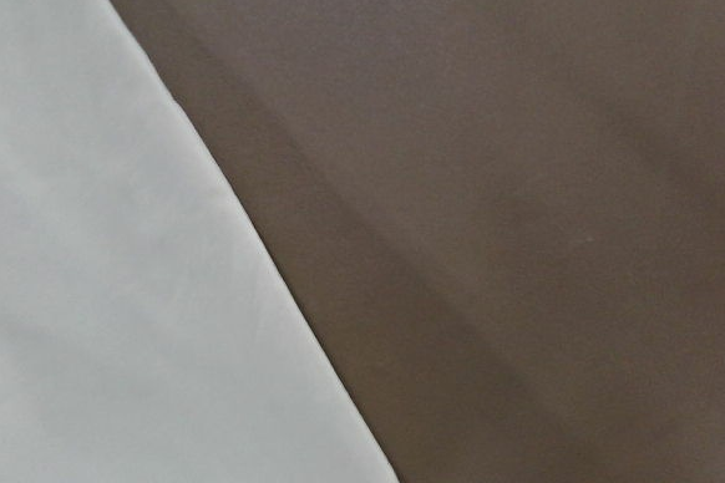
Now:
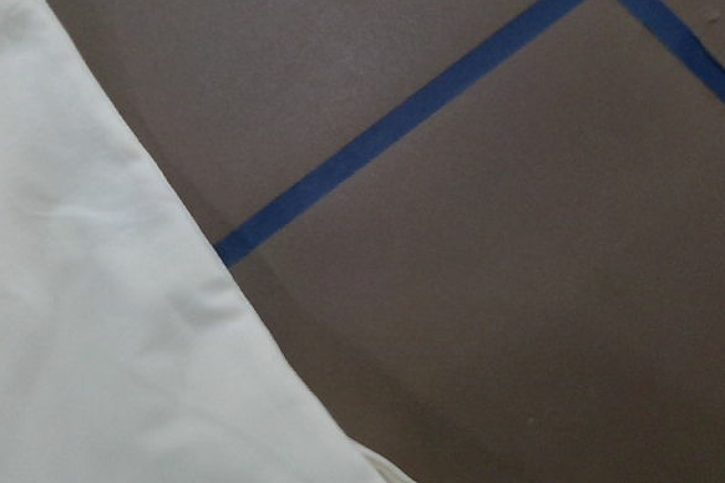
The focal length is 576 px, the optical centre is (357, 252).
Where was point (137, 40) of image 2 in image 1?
out of view
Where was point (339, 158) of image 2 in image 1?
out of view
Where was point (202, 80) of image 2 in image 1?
out of view
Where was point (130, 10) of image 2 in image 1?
out of view
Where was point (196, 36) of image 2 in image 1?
out of view
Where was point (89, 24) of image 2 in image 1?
out of view
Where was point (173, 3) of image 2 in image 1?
out of view
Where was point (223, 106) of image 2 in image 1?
out of view
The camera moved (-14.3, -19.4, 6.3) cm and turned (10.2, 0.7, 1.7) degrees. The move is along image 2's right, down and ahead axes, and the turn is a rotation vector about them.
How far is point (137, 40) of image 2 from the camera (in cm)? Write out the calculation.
Same point in image 1: out of view, so can't triangulate
Depth by eye ≈ 22.3 cm
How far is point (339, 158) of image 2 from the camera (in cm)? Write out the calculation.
Same point in image 1: out of view, so can't triangulate
Depth by eye ≈ 20.0 cm
